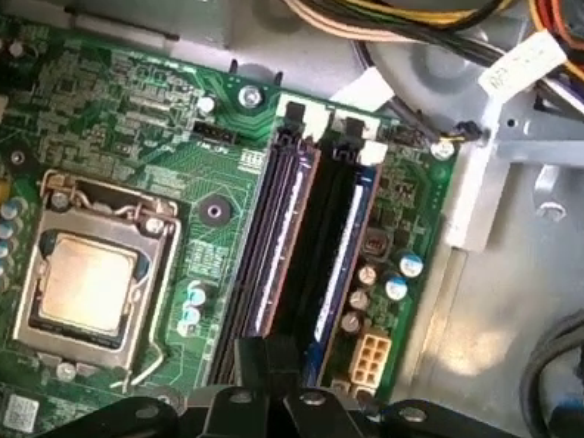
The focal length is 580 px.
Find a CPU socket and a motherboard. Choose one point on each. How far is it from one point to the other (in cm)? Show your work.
CPU socket: at (106, 236), depth ~ 21.0 cm
Motherboard: at (64, 214), depth ~ 21.0 cm
Gap in the image plane ~ 1.7 cm
Depth gap = 21.0 - 21.0 = 0.0 cm
Total distance = sqrt(gap in the image plane**2 + depth gap**2) = sqrt(1.7**2 + 0.0**2) = 1.7 cm
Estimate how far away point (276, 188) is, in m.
0.209
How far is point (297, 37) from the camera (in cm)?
21.8
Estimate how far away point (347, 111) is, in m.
0.211
